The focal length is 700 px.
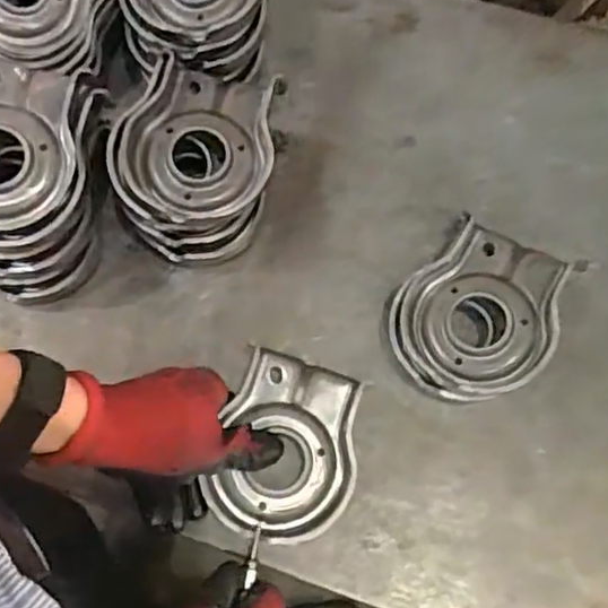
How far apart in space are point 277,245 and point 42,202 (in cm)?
17.4

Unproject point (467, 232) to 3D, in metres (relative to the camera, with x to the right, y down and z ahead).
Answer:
(0.119, -0.052, 0.509)

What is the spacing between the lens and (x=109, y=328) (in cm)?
52.4

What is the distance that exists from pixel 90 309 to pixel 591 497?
1.252 feet

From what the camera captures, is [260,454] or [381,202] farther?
[381,202]

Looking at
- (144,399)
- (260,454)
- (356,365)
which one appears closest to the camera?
(144,399)

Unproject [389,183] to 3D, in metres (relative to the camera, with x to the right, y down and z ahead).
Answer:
(0.068, -0.096, 0.556)

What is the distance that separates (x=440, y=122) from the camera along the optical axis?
0.576 meters

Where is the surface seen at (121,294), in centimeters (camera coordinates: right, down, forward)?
(-13.9, -0.7, 53.0)

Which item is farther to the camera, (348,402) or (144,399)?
(348,402)

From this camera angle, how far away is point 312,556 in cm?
47.1

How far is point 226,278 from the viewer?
1.762ft

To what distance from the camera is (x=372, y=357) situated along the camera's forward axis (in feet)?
1.681

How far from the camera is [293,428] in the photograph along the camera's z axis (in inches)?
19.01

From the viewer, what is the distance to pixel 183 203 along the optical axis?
1.614ft

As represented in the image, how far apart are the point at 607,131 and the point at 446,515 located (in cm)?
33.6

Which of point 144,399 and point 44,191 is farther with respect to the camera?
point 44,191

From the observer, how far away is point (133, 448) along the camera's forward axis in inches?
15.29

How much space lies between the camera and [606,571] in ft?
1.525

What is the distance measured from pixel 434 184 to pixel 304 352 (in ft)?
0.562

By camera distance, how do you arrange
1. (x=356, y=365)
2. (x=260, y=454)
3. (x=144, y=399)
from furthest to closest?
1. (x=356, y=365)
2. (x=260, y=454)
3. (x=144, y=399)

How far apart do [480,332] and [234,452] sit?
0.677 ft

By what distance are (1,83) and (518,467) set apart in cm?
44.3
